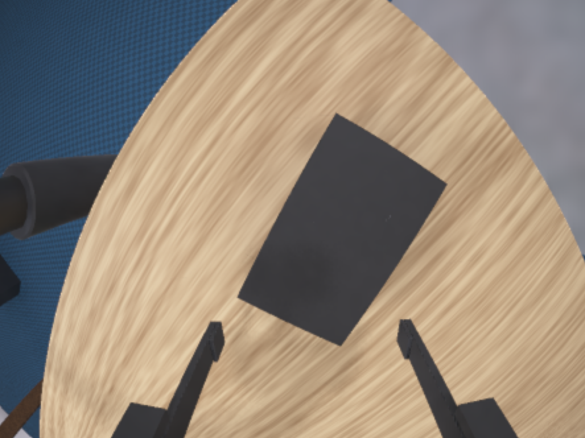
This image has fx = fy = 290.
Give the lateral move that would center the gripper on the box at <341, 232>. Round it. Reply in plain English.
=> For the box: 2 cm to the right.
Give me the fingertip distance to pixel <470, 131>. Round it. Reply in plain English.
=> It measures 21 cm.
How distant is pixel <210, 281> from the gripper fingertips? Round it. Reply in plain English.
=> Around 15 cm, I'd say.
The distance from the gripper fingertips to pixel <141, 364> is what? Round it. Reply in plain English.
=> About 27 cm from pixel <141, 364>.
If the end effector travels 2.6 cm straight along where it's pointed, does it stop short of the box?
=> yes
